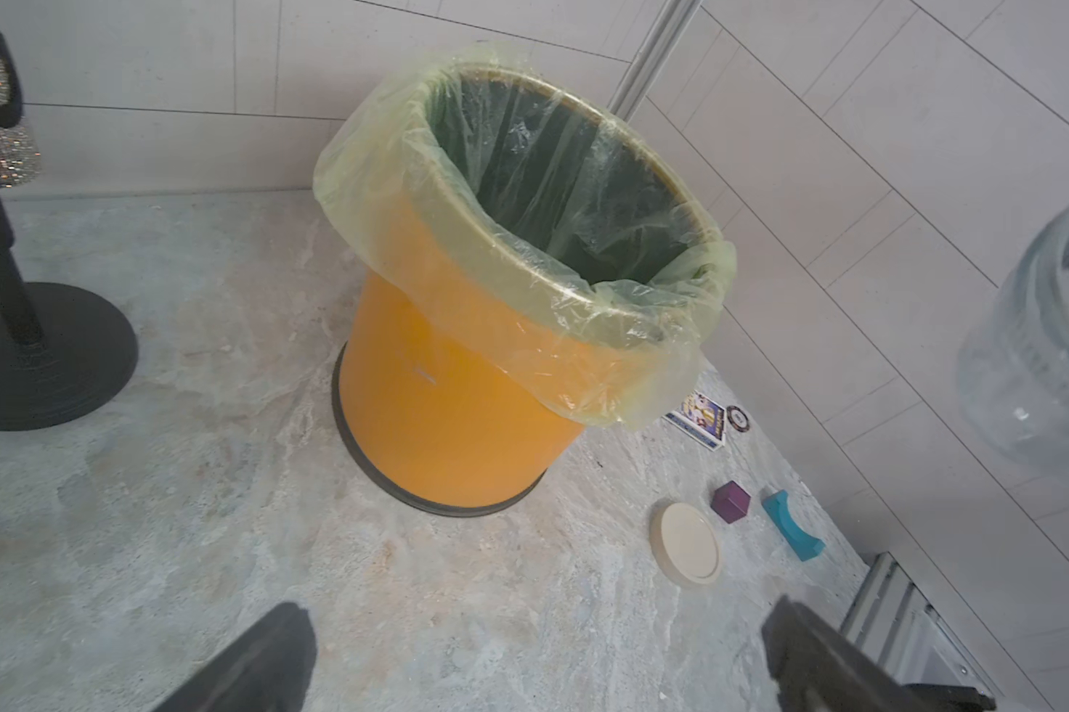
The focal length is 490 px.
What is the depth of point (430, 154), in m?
0.248
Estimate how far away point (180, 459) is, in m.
0.355
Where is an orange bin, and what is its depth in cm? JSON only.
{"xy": [441, 403], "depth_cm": 32.7}
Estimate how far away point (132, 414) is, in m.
0.358
